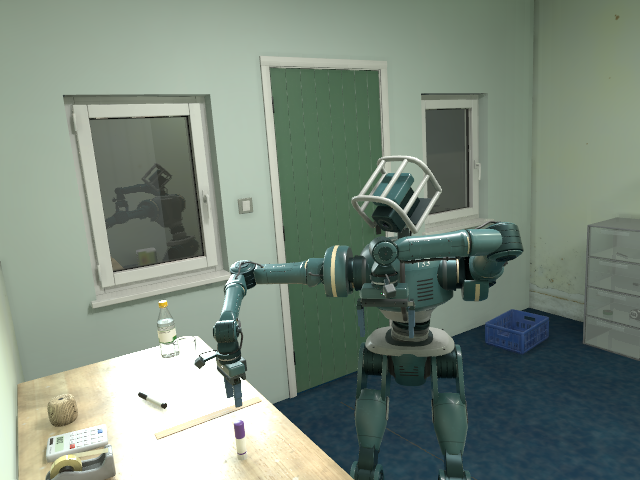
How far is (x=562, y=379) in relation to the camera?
3.013m

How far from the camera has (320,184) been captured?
2.951 meters

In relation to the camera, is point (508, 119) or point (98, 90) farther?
point (508, 119)

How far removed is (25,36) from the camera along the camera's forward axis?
2.058m

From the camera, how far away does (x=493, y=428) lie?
2562 millimetres

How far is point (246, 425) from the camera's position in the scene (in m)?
1.326

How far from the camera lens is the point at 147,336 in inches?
98.43

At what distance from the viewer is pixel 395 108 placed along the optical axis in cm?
318.7

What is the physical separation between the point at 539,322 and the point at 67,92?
330.8cm

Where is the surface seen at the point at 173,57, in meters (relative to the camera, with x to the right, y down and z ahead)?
(-0.732, -0.912, 2.393)

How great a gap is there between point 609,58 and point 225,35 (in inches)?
106.53

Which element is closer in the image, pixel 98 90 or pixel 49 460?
pixel 49 460

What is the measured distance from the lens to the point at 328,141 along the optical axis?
2.943 m

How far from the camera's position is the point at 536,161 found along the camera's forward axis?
3997 millimetres

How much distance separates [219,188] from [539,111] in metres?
2.776

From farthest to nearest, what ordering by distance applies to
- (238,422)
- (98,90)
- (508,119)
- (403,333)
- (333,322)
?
1. (508,119)
2. (333,322)
3. (98,90)
4. (403,333)
5. (238,422)

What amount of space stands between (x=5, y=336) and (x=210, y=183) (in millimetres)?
1300

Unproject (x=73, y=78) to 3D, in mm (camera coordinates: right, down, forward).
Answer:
(-1119, -733, 2173)

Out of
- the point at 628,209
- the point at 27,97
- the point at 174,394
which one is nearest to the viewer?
the point at 174,394

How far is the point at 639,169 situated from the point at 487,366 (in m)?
1.744

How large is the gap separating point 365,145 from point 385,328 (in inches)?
63.68

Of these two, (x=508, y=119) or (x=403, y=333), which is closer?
(x=403, y=333)

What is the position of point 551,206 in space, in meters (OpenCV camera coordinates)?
(1.909, -0.276, 3.949)
